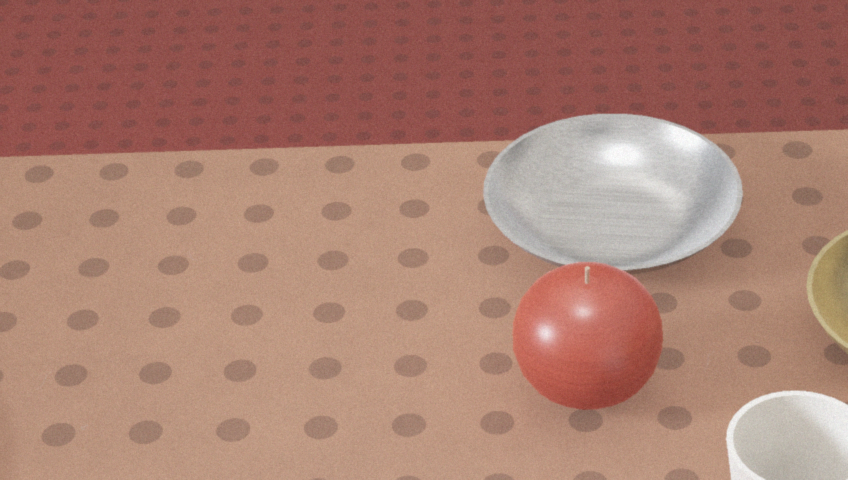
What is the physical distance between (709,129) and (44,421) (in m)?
1.43

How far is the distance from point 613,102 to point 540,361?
56.49 inches

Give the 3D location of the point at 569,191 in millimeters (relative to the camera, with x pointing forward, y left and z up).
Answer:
(1341, -92, 31)

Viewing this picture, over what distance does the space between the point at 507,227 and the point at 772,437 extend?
26.7cm

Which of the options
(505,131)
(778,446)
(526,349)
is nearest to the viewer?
(778,446)

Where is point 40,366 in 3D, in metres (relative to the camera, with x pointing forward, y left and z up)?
(1.241, 0.225, -0.074)

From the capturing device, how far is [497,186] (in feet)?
4.32

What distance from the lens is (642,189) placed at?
1339 millimetres

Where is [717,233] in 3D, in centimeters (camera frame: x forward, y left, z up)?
(125.9, -17.5, 0.4)

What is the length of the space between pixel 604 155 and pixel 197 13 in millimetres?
1483

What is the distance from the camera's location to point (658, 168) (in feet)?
4.41

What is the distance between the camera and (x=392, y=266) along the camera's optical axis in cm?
129.7

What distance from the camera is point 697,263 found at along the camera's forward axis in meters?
1.28

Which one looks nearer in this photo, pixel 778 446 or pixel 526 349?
pixel 778 446

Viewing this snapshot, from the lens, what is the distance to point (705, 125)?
2.51m

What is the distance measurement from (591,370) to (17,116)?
1.58 metres

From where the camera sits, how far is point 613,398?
45.60 inches

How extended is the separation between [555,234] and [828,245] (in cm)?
17.0

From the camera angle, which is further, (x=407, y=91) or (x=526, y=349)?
(x=407, y=91)

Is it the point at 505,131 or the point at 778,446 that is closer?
the point at 778,446

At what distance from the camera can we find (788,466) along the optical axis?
3.581 feet

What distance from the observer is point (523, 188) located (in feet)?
4.37

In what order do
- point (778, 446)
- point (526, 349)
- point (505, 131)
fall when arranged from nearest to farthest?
point (778, 446)
point (526, 349)
point (505, 131)
